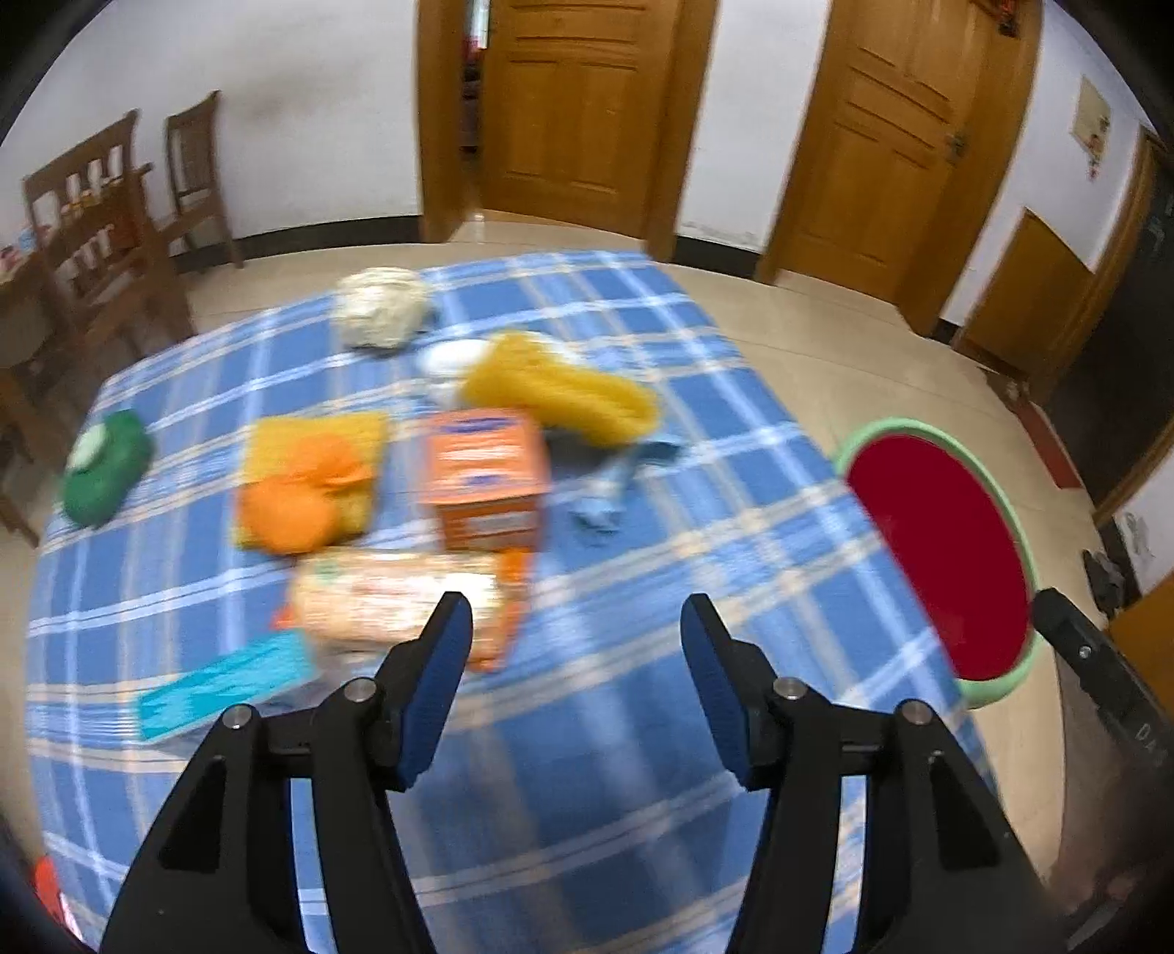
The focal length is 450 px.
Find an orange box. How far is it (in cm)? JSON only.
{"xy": [486, 468], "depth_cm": 16.6}
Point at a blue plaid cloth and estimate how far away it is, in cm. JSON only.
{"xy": [577, 813], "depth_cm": 13.3}
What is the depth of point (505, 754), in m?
0.145
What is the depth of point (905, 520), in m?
0.384
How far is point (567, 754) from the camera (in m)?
0.147
